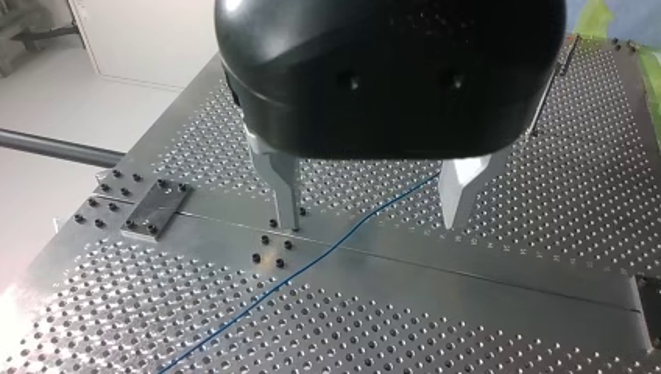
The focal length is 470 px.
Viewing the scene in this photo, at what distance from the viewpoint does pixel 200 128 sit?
2.486ft

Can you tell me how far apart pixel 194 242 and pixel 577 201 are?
1.707 ft

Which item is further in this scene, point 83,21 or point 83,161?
point 83,21

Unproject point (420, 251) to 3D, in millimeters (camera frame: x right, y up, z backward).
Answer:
(105, -62, -592)

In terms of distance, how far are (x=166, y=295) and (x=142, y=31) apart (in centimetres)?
169.7

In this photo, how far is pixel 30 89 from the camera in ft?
6.83

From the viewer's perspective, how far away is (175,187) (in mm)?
650

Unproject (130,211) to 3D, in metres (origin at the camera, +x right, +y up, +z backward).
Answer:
(-0.271, -0.012, -0.626)

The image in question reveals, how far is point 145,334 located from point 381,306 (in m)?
0.26

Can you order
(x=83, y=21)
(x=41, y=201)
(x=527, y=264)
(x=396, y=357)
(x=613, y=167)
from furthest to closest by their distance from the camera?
(x=83, y=21) → (x=41, y=201) → (x=613, y=167) → (x=527, y=264) → (x=396, y=357)

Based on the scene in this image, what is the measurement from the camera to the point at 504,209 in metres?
0.65

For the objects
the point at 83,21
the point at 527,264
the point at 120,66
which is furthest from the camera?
the point at 120,66

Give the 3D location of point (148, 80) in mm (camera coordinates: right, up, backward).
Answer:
(-820, 533, -2086)

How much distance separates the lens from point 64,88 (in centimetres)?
209.2

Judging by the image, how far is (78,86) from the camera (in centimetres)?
210.6

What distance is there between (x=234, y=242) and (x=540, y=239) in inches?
15.36

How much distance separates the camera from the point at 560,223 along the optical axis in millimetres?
632

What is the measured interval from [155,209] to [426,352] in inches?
15.10

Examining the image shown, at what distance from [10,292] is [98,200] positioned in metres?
0.15

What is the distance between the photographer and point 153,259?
571 millimetres

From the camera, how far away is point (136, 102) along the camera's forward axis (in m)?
2.04

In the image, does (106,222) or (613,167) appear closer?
(106,222)

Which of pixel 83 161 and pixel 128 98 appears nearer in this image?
pixel 83 161
